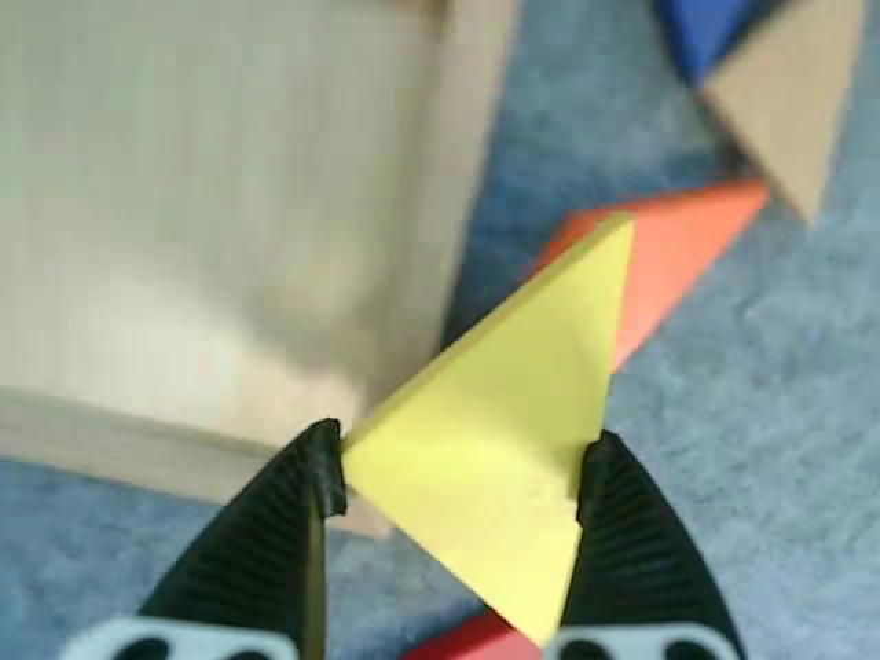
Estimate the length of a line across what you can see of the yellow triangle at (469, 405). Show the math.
True size ≈ 3.6 cm
Edges: (399, 391), (598, 433)
Apparent size = √((598 − 399)² + (433 − 391)²) = 203 px
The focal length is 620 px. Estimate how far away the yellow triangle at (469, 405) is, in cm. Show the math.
Distance = focal length × true size ÷ apparent size = 620 × 3.6 ÷ 203 = 11.0 cm
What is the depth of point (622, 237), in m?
0.10
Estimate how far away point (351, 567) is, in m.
0.16
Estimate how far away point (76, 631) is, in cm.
16.8
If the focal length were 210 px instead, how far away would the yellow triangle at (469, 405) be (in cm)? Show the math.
Distance = focal length × true size ÷ apparent size = 210 × 3.6 ÷ 203 = 3.7 cm
